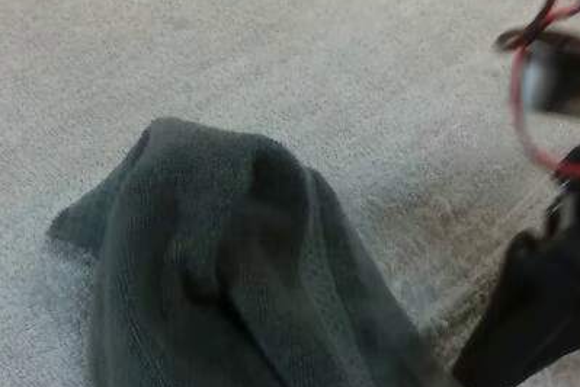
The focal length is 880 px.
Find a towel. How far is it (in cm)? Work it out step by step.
Pixel: (253, 341)
Endpoints: (91, 365), (364, 247)
Size in the image = √((364 − 91)² + (365 − 247)²) = 297 px
True size ≈ 14.9 cm
Depth = focal length × true size ÷ size in the image = 880 × 14.9 ÷ 297 = 44.1 cm
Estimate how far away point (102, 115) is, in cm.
49.2
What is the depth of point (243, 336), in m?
0.411
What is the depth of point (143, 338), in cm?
38.8
